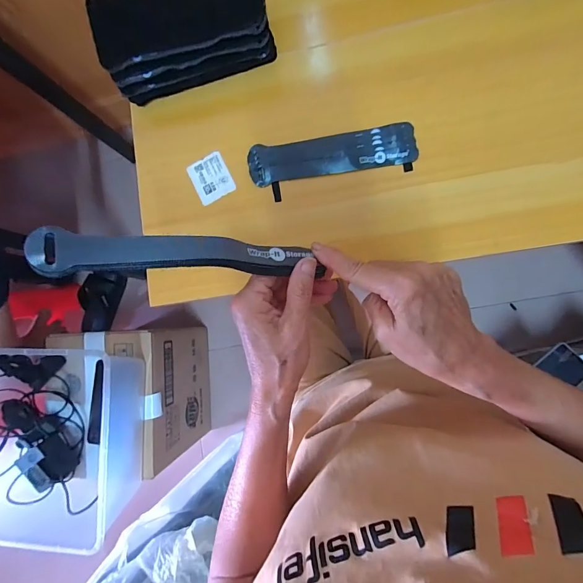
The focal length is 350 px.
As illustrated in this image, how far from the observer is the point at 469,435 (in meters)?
0.27

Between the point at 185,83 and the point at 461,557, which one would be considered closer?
the point at 461,557

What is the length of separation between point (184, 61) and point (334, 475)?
487mm

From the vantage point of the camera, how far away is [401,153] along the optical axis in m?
0.41

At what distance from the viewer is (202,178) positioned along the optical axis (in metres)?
0.45

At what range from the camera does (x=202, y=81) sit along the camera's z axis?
1.505 ft

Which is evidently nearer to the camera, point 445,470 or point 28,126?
point 445,470

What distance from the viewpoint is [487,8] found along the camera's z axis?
417mm

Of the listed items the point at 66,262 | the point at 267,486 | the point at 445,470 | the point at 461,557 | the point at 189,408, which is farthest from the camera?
the point at 189,408

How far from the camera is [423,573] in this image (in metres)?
0.18

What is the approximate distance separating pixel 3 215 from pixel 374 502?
106.5cm

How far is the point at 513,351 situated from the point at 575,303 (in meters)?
0.18

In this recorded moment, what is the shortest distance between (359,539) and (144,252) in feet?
0.76

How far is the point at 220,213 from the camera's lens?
44.0 centimetres

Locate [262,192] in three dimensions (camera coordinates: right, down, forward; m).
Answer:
(-0.036, -0.126, 0.439)

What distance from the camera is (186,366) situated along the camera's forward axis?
829mm

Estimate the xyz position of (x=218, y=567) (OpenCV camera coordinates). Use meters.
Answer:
(-0.063, 0.240, 0.302)

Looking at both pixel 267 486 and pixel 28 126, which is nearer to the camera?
pixel 267 486

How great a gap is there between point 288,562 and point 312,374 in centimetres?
27.5

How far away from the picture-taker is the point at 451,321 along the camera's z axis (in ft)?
0.80

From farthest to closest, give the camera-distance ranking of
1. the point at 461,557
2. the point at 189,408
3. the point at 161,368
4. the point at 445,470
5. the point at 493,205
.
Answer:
the point at 189,408
the point at 161,368
the point at 493,205
the point at 445,470
the point at 461,557

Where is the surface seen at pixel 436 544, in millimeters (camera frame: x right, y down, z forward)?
(80, 140, 192)

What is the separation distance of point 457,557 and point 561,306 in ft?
2.76
